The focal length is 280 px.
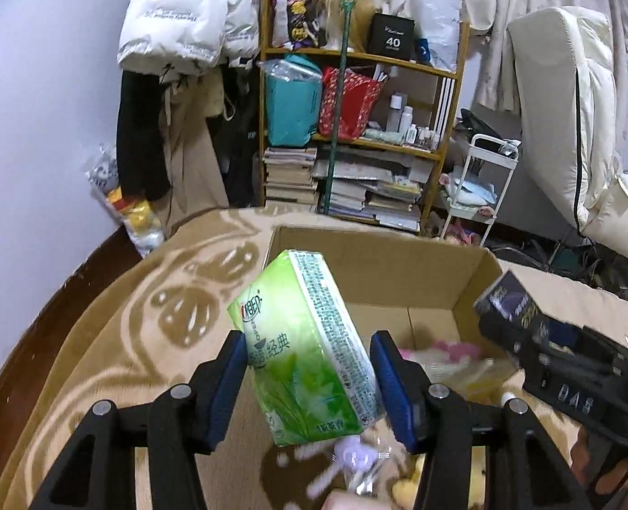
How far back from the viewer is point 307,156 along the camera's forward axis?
38.89 inches

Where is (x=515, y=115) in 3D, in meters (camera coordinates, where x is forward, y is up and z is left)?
(0.891, 0.620, -0.886)

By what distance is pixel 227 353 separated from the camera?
98 millimetres

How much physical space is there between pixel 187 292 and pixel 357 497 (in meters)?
0.320

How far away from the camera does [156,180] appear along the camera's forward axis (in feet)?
2.801

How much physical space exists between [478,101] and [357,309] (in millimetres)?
1143

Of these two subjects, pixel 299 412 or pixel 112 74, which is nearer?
pixel 299 412

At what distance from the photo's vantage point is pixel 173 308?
33.4 centimetres

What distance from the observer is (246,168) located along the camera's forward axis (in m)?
1.074

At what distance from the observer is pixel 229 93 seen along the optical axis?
0.938 meters

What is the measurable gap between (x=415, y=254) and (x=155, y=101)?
35.02 inches

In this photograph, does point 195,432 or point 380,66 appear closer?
point 195,432

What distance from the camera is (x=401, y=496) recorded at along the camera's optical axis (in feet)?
0.537

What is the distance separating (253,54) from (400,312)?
87.1 centimetres

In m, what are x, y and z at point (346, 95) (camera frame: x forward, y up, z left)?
(0.841, 0.541, -0.111)

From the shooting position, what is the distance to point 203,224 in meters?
0.512

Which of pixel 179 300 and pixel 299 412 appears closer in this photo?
pixel 299 412
